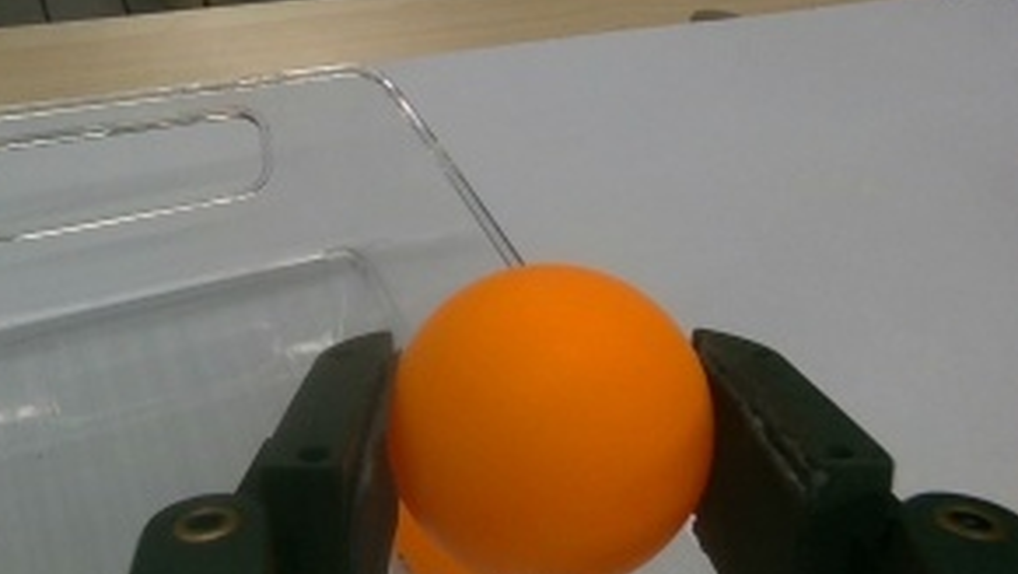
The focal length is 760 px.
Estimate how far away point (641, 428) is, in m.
0.071
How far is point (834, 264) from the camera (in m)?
0.329
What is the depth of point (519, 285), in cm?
7.8
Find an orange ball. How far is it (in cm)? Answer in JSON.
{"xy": [550, 428], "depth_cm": 7.0}
